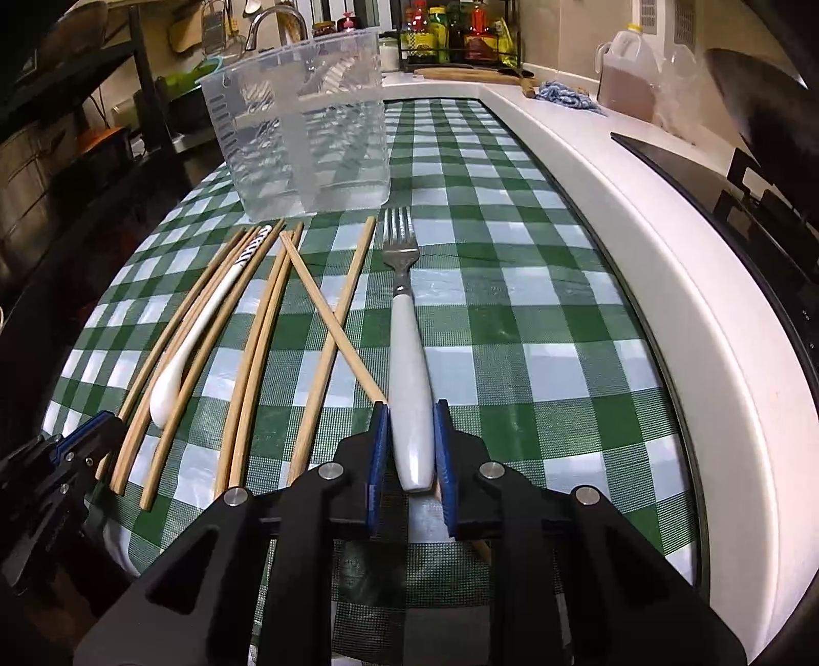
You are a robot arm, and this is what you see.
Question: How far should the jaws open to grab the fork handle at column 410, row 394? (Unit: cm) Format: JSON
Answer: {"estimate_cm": 1.8}

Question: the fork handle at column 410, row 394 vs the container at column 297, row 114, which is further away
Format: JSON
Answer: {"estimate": "container"}

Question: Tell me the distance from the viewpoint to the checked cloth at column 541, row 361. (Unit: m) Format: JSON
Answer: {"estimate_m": 0.149}

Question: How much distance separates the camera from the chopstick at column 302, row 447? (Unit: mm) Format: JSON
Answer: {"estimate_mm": 127}

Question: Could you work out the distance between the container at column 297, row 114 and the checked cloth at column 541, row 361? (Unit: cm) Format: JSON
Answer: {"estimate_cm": 24.3}

